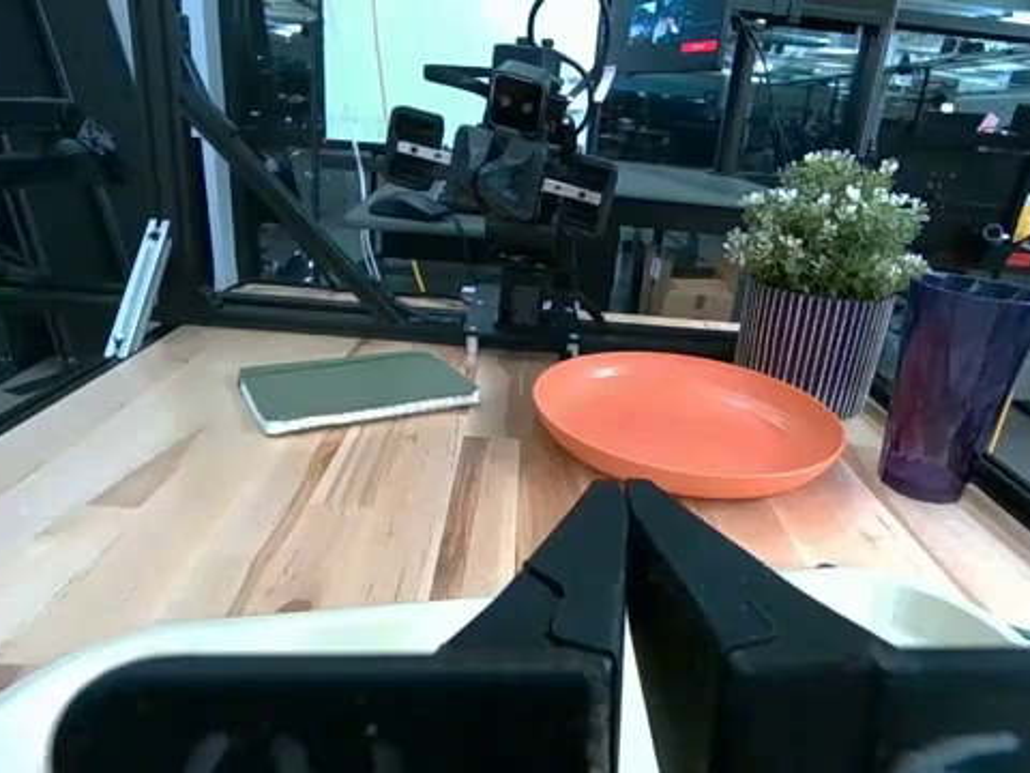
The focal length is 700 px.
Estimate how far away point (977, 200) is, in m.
2.34
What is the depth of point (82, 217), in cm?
266.5
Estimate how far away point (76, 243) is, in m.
2.64
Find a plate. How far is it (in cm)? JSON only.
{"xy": [674, 419], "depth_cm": 62.3}
